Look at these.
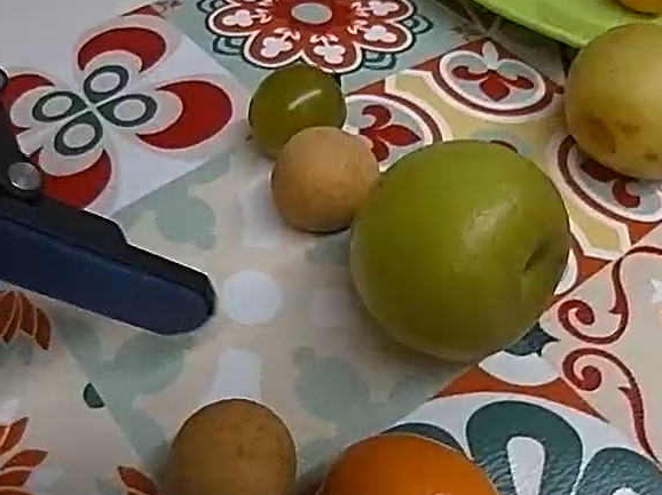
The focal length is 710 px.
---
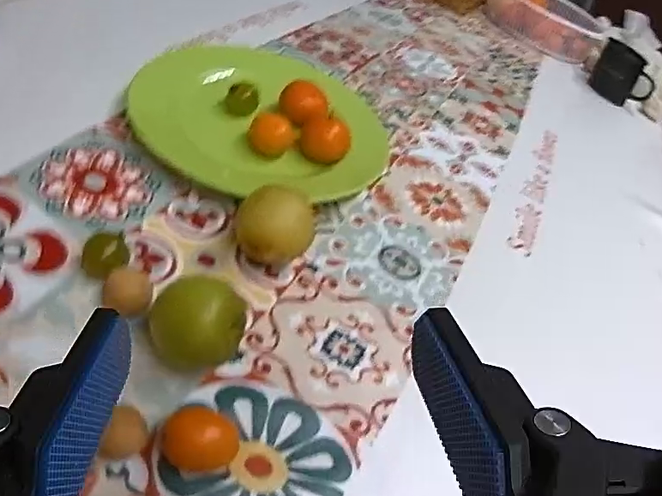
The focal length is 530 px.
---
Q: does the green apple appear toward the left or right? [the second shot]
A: left
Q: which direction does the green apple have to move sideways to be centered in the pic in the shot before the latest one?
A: left
